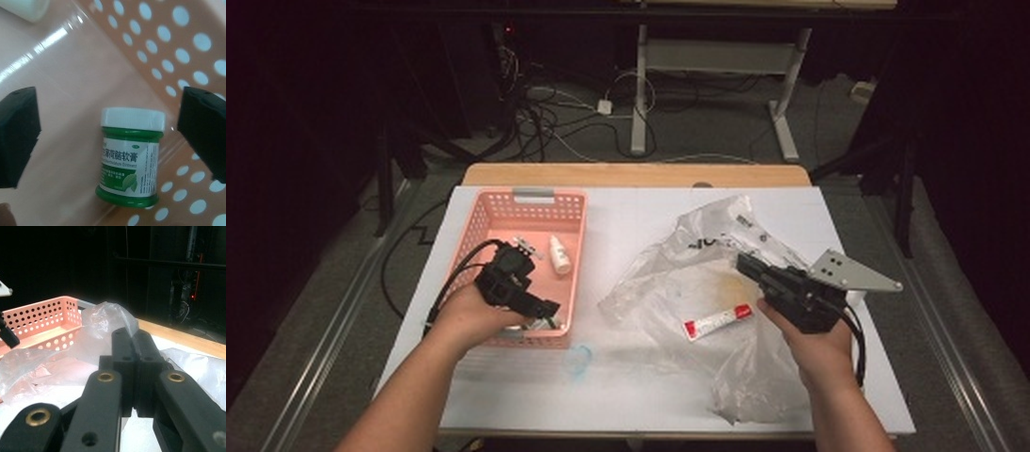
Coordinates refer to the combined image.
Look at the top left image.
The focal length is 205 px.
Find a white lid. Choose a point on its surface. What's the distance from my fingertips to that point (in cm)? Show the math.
Where the fingertips would meet: pixel (108, 104), depth: about 10.8 cm
White lid: pixel (133, 119), depth: about 11.2 cm
Forward = object depth - fingertip depth = 11.2 - 10.8 = 0.4 cm
Right of the fingertips: about 1.4 cm
Down from the fingertips: about 0.8 cm
Total distance = sqrt(forward^2 + right^2 + down^2) = sqrt(0.4^2 + 1.4^2 + 0.8^2) = 1.7 cm
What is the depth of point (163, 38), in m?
0.108
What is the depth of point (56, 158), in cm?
14.4
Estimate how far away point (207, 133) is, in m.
0.083
